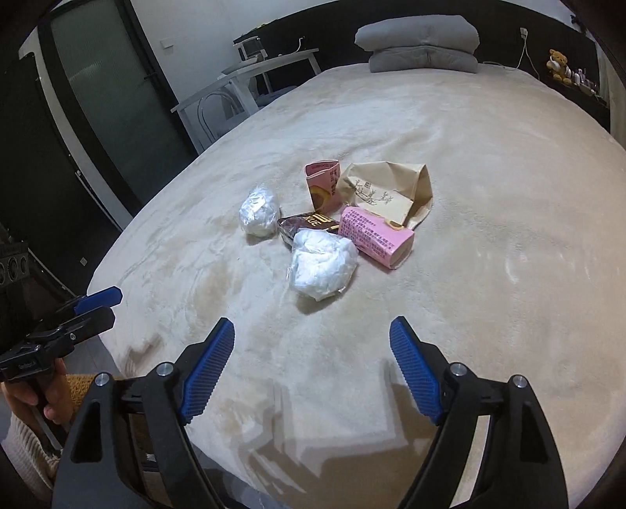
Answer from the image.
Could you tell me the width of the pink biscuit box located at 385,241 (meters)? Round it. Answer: ~0.03 m.
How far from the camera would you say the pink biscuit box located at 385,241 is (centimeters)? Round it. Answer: ~18 cm.
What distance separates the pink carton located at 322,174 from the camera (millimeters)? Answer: ~239 mm.
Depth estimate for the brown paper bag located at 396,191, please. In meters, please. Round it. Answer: ~0.22 m.
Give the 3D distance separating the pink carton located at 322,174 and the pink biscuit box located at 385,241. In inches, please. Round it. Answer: ~4 in.
